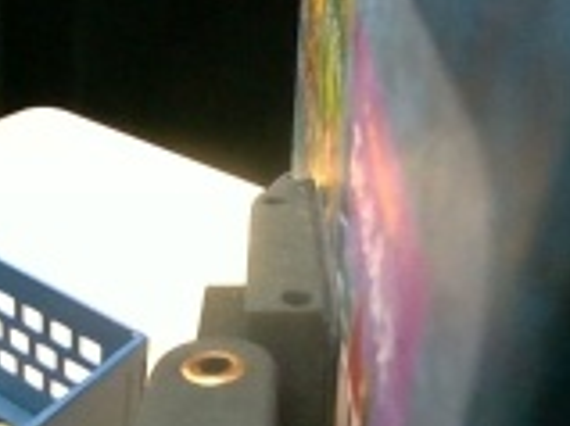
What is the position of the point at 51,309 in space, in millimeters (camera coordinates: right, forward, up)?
(-102, 342, -42)

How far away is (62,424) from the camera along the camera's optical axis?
0.946 ft

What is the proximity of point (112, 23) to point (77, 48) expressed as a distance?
12.0 cm

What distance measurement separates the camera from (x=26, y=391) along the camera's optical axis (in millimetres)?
376

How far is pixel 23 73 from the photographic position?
1.642 meters

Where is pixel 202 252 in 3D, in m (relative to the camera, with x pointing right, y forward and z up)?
(-0.057, 0.540, -0.027)

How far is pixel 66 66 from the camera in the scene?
1.577 m

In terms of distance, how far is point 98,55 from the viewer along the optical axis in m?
1.518

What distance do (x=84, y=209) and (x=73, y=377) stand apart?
0.749 feet

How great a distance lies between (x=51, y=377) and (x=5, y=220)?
8.14 inches

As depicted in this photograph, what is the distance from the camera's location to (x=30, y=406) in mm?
379

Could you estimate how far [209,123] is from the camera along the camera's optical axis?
142.2 centimetres

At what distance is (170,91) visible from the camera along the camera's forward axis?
1.447 m

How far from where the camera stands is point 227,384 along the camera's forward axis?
0.245ft

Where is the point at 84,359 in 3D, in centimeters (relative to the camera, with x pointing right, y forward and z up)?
(-9.0, 34.9, -6.6)
